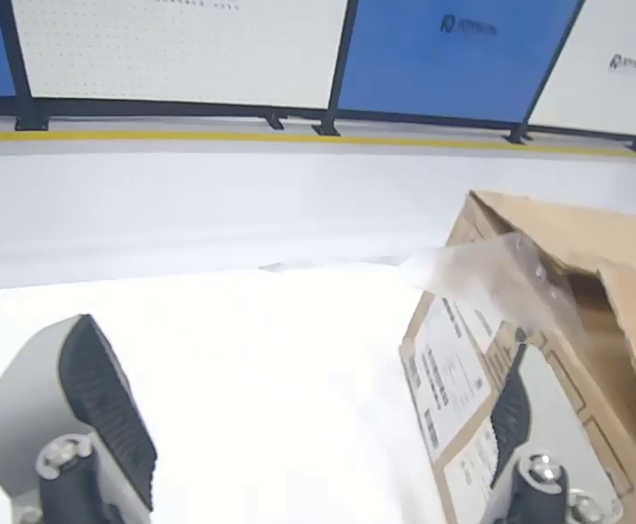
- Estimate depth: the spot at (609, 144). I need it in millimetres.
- Roughly 3583 mm
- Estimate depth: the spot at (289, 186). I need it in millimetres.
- Roughly 2042 mm
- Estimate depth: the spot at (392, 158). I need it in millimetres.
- Roughly 2518 mm
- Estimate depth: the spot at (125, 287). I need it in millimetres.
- Roughly 395 mm
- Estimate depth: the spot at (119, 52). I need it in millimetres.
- Roughly 2013 mm
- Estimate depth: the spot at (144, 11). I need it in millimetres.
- Roughly 1957 mm
